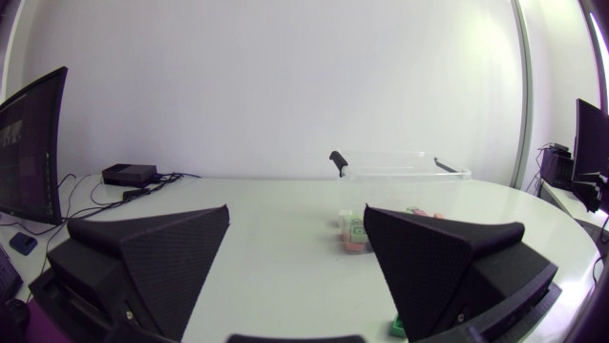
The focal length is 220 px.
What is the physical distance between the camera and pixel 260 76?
69.5 cm

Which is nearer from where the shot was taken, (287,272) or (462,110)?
(287,272)

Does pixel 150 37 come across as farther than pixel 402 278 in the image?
Yes

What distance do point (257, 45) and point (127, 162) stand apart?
0.768 metres

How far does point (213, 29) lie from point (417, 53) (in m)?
0.810

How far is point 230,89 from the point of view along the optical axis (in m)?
0.699

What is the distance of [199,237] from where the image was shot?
7.5cm

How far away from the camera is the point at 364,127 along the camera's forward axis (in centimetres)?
78.3

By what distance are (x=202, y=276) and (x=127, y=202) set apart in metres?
0.683

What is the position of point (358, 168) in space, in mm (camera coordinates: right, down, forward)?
(129, -6, 508)

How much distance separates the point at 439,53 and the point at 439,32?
10.1cm

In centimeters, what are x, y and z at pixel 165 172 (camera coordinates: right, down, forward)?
(-57.8, 1.3, 77.2)

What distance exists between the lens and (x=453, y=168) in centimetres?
41.3

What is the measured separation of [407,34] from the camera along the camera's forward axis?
2.216ft

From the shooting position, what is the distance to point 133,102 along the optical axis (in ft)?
2.183

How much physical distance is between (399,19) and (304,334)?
1002 millimetres

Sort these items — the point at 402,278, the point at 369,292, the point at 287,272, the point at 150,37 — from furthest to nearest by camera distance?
the point at 150,37 → the point at 287,272 → the point at 369,292 → the point at 402,278

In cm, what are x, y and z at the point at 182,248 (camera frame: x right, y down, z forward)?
(-4.1, 2.8, 6.3)

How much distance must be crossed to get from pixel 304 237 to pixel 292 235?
27 millimetres

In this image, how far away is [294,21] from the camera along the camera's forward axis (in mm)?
638

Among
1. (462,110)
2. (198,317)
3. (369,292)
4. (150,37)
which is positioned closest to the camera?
(198,317)

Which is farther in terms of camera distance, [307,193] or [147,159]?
[147,159]

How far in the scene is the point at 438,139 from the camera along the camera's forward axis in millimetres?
825
